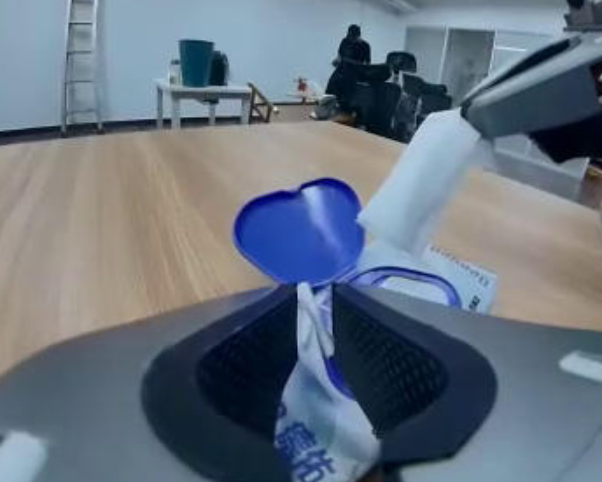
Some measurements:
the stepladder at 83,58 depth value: 2.16 m
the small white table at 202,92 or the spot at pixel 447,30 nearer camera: The small white table at 202,92
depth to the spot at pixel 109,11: 2.00 m
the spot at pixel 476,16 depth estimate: 3.35 m
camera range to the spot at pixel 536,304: 0.20 m
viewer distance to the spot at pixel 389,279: 0.19 m
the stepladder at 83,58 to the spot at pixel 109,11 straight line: 0.68 m
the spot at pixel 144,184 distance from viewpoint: 0.32 m
